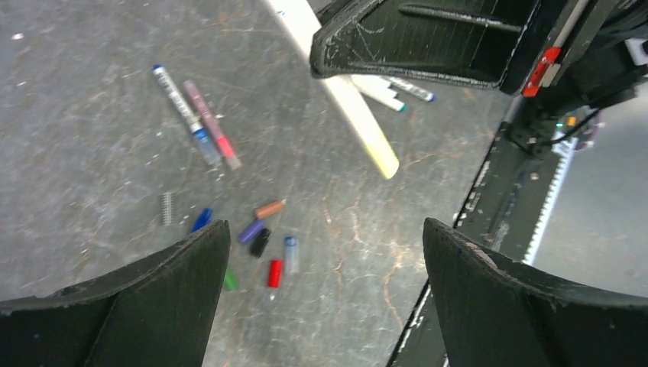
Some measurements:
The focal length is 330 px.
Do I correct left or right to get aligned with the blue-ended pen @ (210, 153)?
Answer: Left.
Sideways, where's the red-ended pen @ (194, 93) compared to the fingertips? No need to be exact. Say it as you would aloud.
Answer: Left six inches.
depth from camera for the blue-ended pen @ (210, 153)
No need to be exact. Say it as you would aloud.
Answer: Fifteen inches.
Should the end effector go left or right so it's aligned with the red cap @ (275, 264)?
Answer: Left.
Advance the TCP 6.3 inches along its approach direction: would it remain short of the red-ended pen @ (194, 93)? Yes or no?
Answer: Yes.
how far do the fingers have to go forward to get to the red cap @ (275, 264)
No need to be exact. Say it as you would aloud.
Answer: Three inches.
